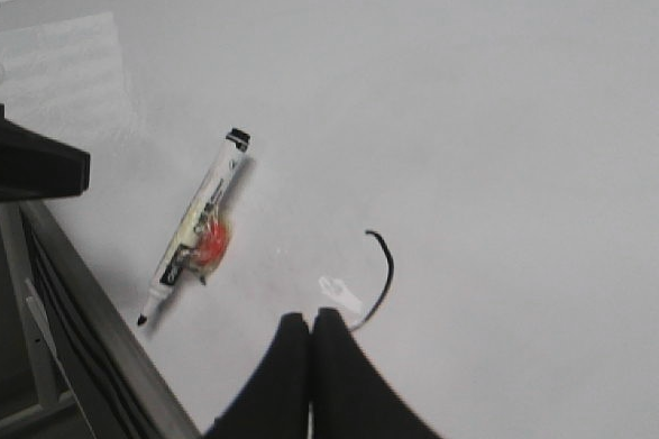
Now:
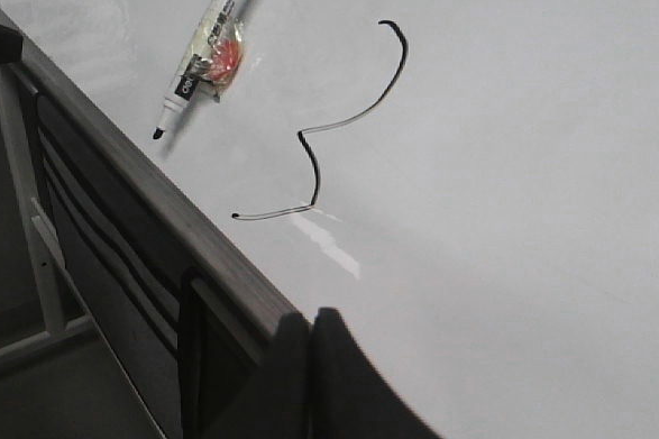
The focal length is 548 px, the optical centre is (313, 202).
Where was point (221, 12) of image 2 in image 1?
[208, 202]
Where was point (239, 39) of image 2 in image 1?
[226, 222]
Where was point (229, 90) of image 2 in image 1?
[216, 273]
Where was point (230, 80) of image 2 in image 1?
[217, 263]
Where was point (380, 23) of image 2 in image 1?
[365, 232]
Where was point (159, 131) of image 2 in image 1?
[143, 318]
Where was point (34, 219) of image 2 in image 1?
[27, 300]
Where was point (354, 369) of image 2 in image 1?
on the gripper
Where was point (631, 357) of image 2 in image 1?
out of view
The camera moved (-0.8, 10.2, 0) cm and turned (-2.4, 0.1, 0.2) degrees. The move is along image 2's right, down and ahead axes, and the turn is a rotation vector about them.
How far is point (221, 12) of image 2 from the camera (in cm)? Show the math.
Same point in image 1: (208, 202)
Lens distortion: small
Without the rotation = (208, 202) rotated by (2.4, -0.1, -0.2) degrees = (207, 179)
Shift in y = 179 - 12 = 167 px
Pixels from centre = 179 - 202 = -23 px
Depth = (focal length × move down - pixels from centre × move ahead) / shift = (548 × 10.2 - (-23) × 0) / 167 = (5589.6 - 0) / 167 = 5589.6 / 167 = 33.5 cm
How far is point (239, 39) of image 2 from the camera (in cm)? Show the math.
Same point in image 1: (226, 222)
Lens distortion: small
Without the rotation = (226, 222) rotated by (2.4, -0.1, -0.2) degrees = (225, 199)
Shift in y = 199 - 39 = 160 px
Pixels from centre = 199 - 202 = -3 px
Depth = (focal length × move down - pixels from centre × move ahead) / shift = (548 × 10.2 - (-3) × 0) / 160 = (5589.6 - 0) / 160 = 5589.6 / 160 = 34.9 cm
